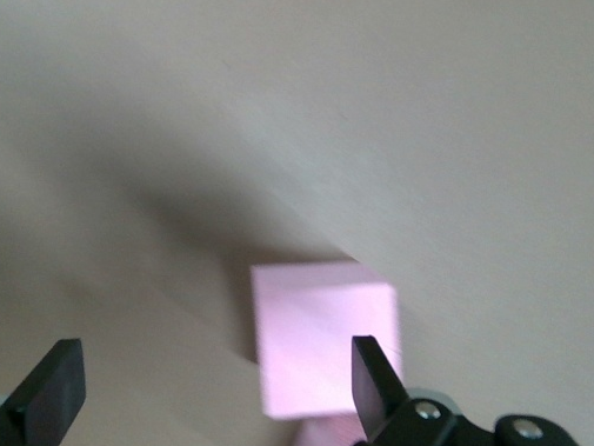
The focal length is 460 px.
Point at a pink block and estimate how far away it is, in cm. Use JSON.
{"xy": [312, 306], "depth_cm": 20.7}
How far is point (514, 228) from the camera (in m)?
0.268
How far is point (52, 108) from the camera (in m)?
0.265
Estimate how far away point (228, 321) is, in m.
0.266
